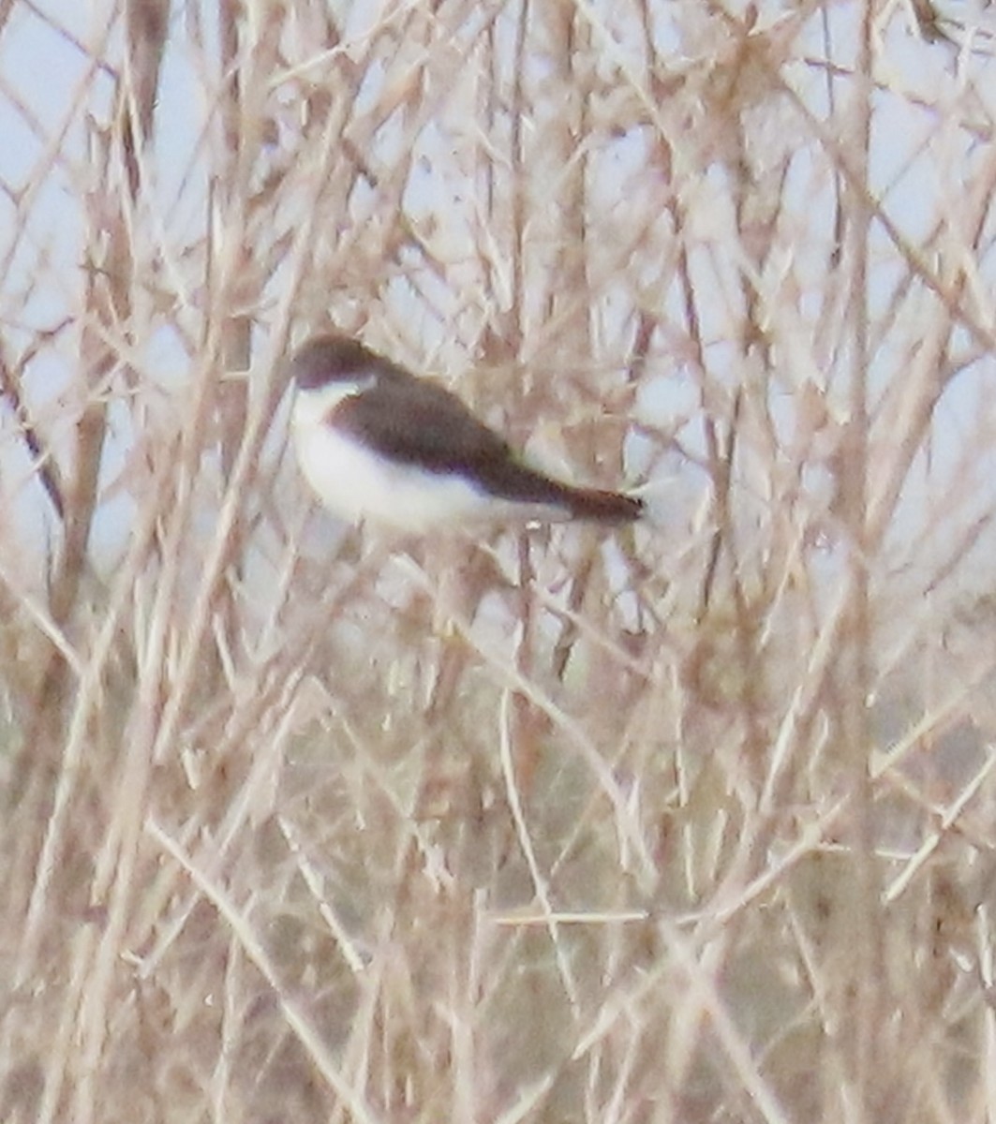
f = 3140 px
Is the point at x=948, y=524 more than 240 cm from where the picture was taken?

no

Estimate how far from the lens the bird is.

100.9 cm

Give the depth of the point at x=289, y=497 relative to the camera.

110.5 cm

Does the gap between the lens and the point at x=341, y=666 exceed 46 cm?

yes

